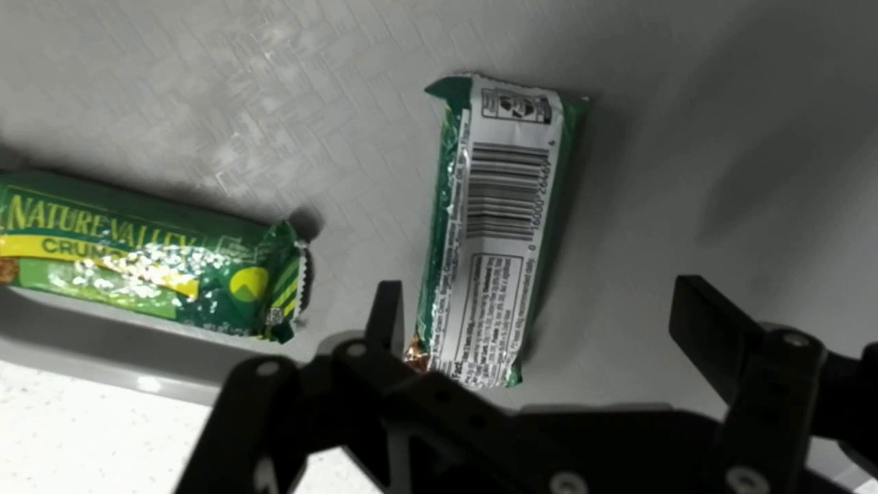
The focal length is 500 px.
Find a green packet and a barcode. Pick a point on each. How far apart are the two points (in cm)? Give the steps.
Green packet: at (108, 245), depth ≈ 16.8 cm
Barcode: at (507, 167), depth ≈ 16.2 cm
Offset in the image plane ≈ 13.6 cm
Depth offset = 16.8 − 16.2 = 0.6 cm
Distance = √(offset in the image plane² + depth offset²) = √(13.6² + 0.6²) = 13.6 cm
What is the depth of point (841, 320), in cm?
20.8
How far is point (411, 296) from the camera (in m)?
0.204
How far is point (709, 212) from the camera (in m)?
0.192
